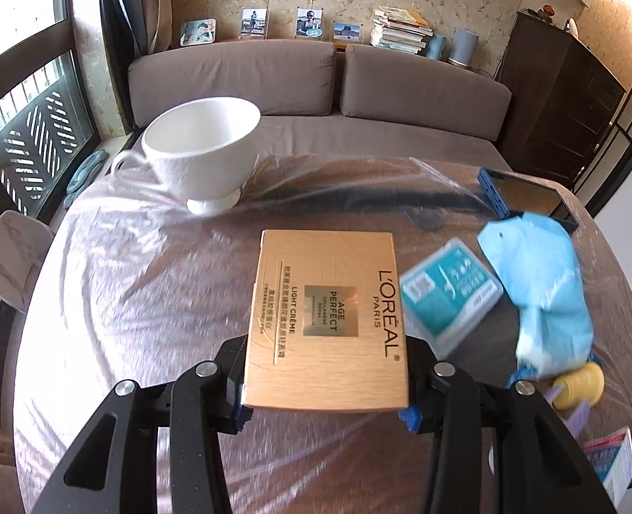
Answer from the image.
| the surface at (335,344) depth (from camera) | 68 mm |
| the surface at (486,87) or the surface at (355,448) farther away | the surface at (486,87) |
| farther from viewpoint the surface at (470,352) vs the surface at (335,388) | the surface at (470,352) |
